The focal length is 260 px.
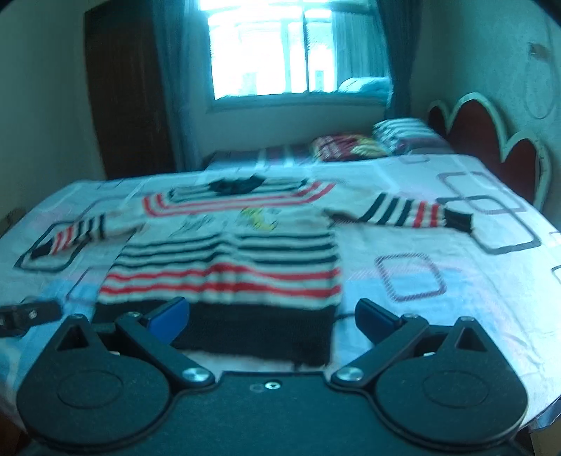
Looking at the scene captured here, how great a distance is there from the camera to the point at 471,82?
128.5 centimetres

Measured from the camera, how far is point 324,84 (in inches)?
83.99

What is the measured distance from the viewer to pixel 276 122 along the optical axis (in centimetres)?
205.7

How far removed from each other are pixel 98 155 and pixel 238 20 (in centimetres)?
181.9

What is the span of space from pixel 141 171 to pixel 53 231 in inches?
71.26

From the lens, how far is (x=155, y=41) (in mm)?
1512

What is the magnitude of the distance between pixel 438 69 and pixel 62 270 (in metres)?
2.782

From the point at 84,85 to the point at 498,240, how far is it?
9.546 feet

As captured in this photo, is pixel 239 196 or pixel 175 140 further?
pixel 175 140

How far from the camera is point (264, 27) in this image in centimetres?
169.0

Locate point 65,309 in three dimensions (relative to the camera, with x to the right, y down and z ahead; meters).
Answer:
(-0.393, 0.129, 0.355)

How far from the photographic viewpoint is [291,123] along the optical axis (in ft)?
6.773

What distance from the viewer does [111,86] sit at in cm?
168.2

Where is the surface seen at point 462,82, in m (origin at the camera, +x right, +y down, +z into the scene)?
(1.484, -1.259, 1.391)

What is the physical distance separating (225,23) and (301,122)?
45.59 inches

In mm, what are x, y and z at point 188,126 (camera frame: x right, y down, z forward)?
(-734, -942, 1934)

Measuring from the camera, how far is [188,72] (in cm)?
171.0

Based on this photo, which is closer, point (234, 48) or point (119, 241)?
point (119, 241)

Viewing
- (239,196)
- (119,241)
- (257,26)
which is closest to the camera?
(119,241)

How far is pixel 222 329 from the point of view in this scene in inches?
12.34

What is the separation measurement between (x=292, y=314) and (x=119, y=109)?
8.000ft

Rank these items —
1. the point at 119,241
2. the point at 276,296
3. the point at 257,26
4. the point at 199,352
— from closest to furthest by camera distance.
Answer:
the point at 199,352 < the point at 276,296 < the point at 119,241 < the point at 257,26
